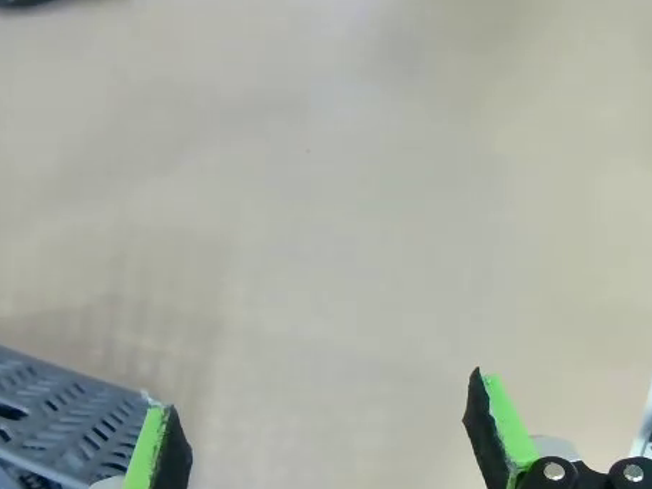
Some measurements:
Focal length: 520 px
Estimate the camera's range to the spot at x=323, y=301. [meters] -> 0.289m
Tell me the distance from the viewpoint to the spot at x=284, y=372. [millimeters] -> 290mm
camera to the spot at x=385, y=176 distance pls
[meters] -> 0.287m
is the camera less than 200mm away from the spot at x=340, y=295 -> no
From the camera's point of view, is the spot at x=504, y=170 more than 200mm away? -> yes
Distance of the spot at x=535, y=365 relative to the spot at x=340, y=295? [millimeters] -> 128mm
